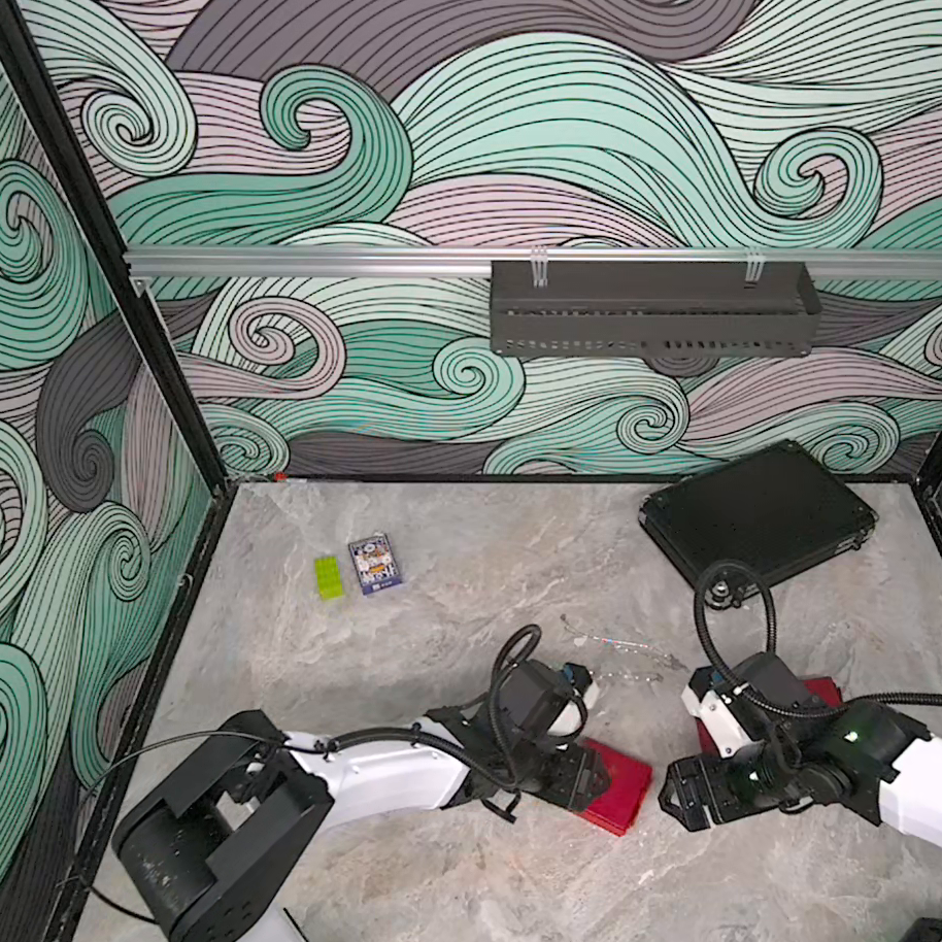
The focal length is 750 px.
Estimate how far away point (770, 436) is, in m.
1.224
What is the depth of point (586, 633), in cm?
104.6
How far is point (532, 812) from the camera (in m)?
0.886
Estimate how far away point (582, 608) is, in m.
1.074
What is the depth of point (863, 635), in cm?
104.4
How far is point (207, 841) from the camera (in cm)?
46.3
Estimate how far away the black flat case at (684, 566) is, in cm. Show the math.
True size ~ 18.7 cm
Edges: (639, 524), (730, 607)
Size in pixels = sqrt((730 - 639)**2 + (607 - 524)**2) = 123 px
Depth = focal length * true size / size in pixels = 750 * 18.7 / 123 = 114.0 cm
